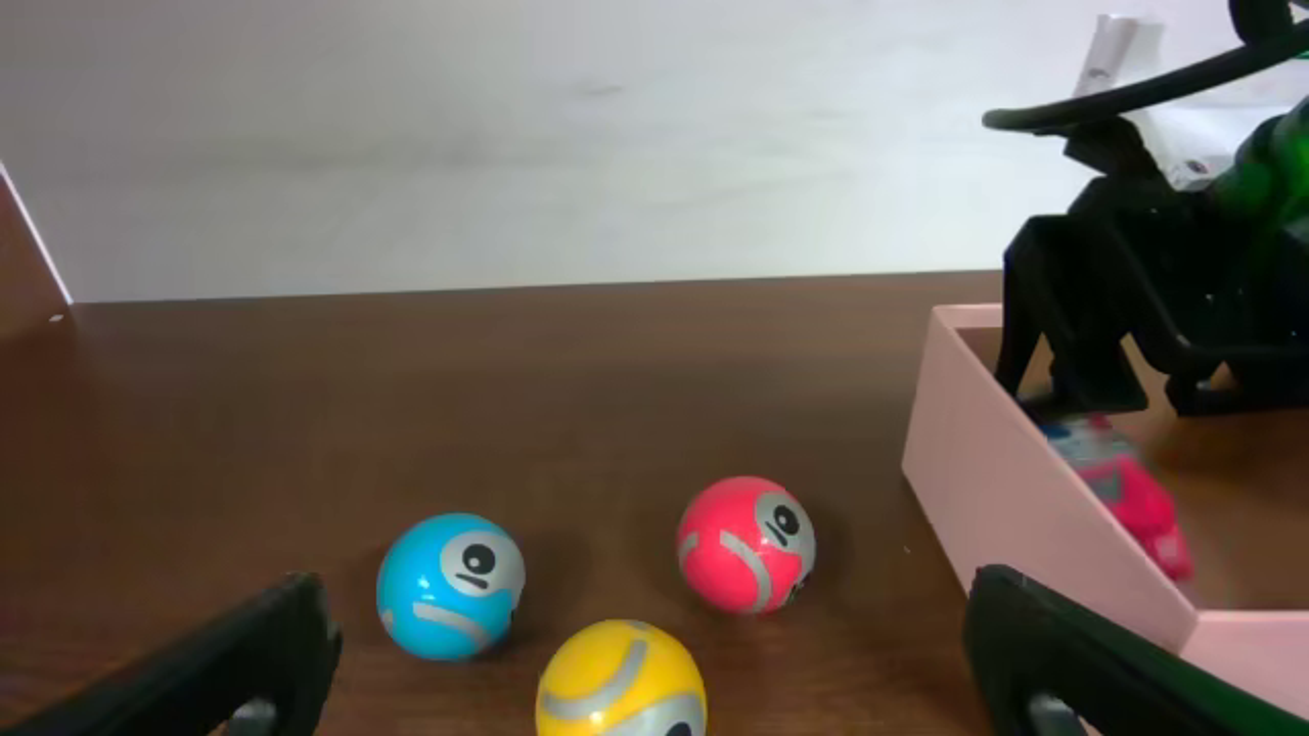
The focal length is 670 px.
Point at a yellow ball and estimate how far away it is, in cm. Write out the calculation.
Location: (620, 681)
Edge pixels: (540, 677), (700, 677)
Span in pixels = 700 - 540 = 160 px
True span ~ 5.3 cm
Depth = focal length * true span / span in pixels = 670 * 5.3 / 160 = 22.2 cm
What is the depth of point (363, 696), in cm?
27.0
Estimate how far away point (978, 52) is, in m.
0.528
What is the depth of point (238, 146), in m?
0.557
